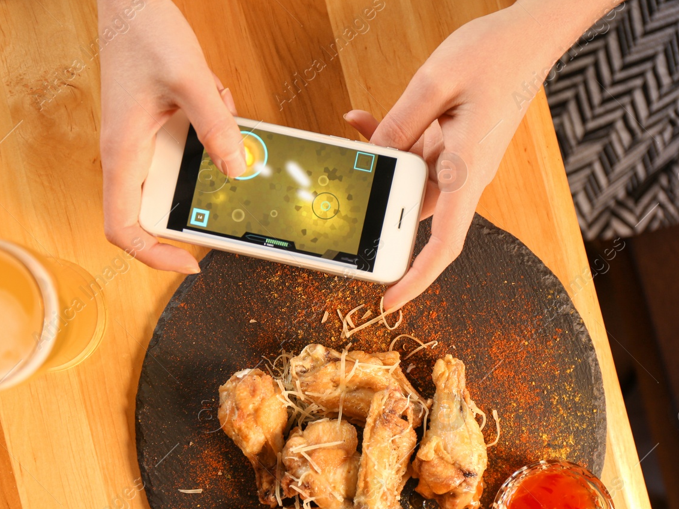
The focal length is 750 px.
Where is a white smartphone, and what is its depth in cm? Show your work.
Pixel: (289, 199)
Opposite edges: (145, 182), (418, 214)
Size in the image = √((418 - 145)² + (214 - 182)²) = 275 px
Real size ≈ 14.5 cm
Distance = focal length × real size / size in the image = 750 × 14.5 / 275 = 39.5 cm
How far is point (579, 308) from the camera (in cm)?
44.9
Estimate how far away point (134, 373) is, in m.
0.447
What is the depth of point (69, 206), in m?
0.446
